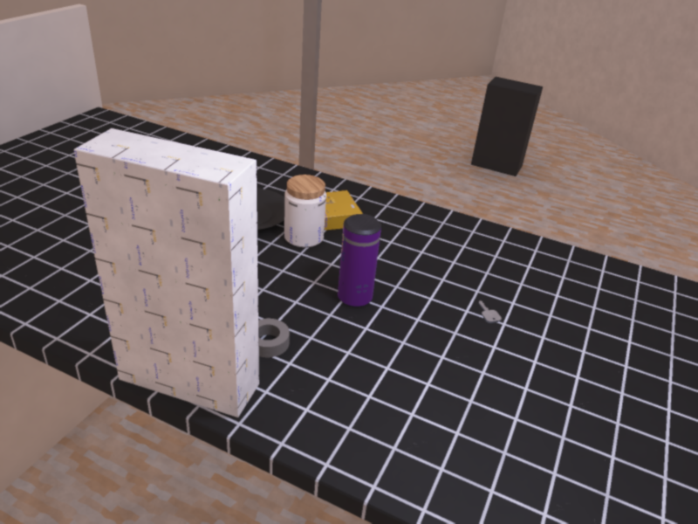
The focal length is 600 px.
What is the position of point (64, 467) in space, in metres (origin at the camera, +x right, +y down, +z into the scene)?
(-0.768, 0.554, 1.630)

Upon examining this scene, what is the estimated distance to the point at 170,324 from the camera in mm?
663

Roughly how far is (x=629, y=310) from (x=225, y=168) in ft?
2.27

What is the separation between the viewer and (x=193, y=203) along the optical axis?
56.2 centimetres

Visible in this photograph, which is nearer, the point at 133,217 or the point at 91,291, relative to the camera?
the point at 133,217

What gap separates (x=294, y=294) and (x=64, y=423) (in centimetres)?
113.2

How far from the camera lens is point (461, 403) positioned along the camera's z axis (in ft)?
2.49

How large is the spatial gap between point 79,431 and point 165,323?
4.188 ft

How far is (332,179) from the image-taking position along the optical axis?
123.4 cm

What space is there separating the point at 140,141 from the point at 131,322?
8.25 inches

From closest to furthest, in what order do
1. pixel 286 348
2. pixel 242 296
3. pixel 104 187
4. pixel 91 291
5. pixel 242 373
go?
pixel 104 187
pixel 242 296
pixel 242 373
pixel 286 348
pixel 91 291

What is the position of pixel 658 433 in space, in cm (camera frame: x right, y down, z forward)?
(38.0, 21.1, 74.3)

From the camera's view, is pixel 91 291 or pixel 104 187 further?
pixel 91 291

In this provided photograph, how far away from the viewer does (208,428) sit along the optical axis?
699mm

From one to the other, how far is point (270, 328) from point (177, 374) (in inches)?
6.29

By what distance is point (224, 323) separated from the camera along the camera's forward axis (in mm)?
635

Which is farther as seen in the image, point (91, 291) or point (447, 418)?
point (91, 291)

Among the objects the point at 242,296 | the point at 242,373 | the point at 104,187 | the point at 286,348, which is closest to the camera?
the point at 104,187

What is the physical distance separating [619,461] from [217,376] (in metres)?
0.47

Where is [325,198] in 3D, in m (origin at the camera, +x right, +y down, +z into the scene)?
(-0.039, -0.103, 0.987)

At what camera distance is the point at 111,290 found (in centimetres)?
66.4

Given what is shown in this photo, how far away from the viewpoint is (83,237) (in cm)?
99.7

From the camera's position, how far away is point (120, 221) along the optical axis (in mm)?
604
